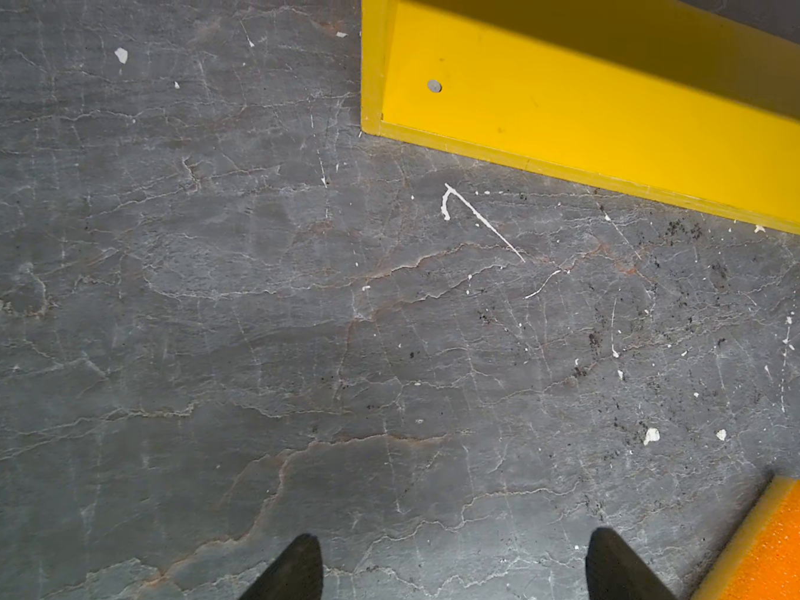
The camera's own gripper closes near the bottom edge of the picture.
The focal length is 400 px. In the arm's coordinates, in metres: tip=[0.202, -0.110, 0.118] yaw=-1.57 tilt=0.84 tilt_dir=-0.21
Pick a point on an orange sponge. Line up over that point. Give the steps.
Orange sponge: at (788, 596)
Going straight down, the gripper lands at: (402, 524)
Gap right in the picture ≈ 0.203 m
Gap up in the picture ≈ -0.037 m
Picture right, in the arm's axes = (cos(yaw), sin(yaw)) = (cos(-1.57), sin(-1.57)) = (0.001, -1.000)
Picture up, in the arm's axes = (-sin(yaw), cos(yaw)) = (1.000, 0.001)
Move = gap right × picture right + gap up × picture up = 0.203 × (0.001, -1.000) + (-0.037) × (1.000, 0.001) = (-0.037, -0.203) m
New position = tip + move = (0.202, -0.110) + (-0.037, -0.203) = (0.165, -0.313) m
Length of the move = √((-0.037)² + (-0.203)²) = 0.206 m
Lined up to begin with (within 0.02 m)? 0.206 ≥ 0.02, so no
